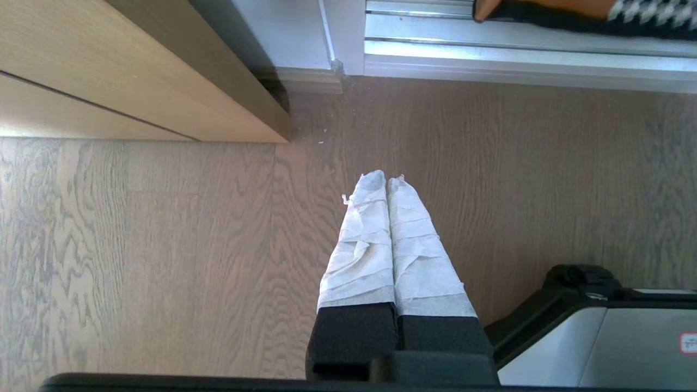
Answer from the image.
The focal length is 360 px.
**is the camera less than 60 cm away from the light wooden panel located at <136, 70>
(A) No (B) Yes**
B

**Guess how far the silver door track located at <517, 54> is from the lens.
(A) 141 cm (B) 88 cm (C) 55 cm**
C

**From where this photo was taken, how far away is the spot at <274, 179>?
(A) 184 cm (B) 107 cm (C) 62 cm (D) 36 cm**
C

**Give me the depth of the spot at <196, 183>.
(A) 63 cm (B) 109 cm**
A

